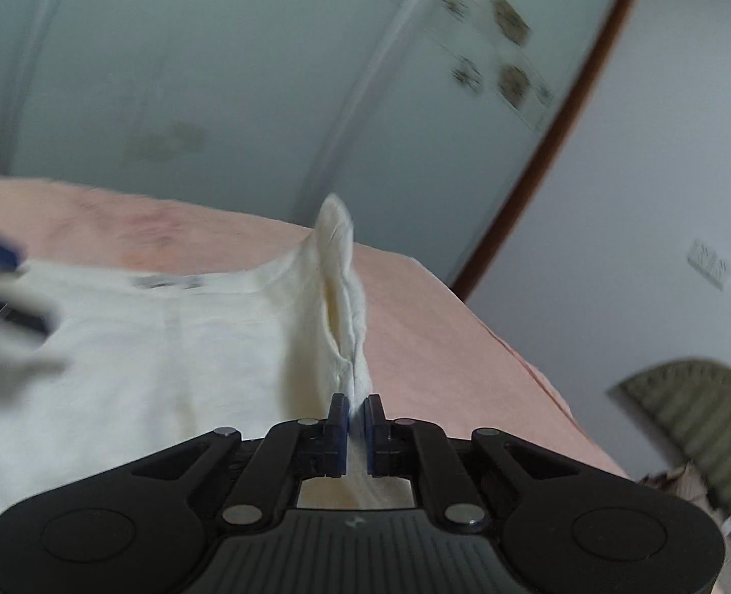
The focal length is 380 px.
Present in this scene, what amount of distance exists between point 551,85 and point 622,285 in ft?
2.79

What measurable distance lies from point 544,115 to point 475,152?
1.434ft

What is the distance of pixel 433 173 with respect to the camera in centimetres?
122.4

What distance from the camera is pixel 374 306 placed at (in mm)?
482

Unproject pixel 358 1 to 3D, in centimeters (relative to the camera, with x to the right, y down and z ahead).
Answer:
(-1.5, -73.0, 72.0)

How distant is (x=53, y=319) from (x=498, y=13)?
1354 mm

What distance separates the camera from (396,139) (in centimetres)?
106.4

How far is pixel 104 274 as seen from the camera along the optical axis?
266 mm

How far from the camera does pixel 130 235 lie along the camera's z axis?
1.114 ft

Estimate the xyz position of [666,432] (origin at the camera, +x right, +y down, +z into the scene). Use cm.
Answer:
(102.5, 43.4, 91.7)

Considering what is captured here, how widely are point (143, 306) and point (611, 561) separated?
30.8 centimetres

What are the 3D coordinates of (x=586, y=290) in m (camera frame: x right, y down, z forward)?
(0.834, -0.036, 1.261)

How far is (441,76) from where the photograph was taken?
3.272ft

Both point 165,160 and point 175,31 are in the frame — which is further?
point 165,160

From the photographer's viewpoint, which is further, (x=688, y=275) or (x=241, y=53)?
(x=688, y=275)

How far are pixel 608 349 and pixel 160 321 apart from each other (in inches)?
54.45

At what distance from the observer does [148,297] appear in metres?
0.27

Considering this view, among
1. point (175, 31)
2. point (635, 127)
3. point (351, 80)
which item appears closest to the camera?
point (175, 31)

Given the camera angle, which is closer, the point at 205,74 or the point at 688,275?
the point at 205,74

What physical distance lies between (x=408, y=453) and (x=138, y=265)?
1.053 ft

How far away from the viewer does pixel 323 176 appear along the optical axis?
3.309 ft

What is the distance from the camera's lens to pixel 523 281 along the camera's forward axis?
4.819 ft

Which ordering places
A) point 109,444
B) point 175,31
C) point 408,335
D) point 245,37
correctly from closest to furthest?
point 109,444
point 408,335
point 175,31
point 245,37
